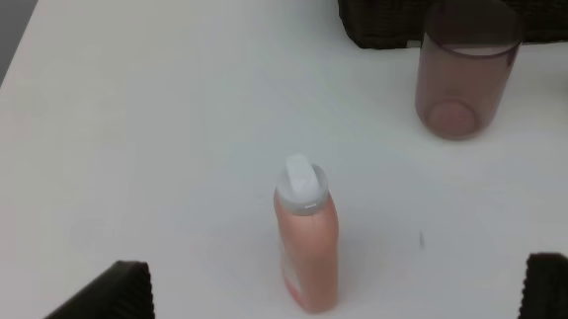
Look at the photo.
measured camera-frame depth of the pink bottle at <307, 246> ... 32.1 cm.
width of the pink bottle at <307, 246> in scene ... 3.4 cm.
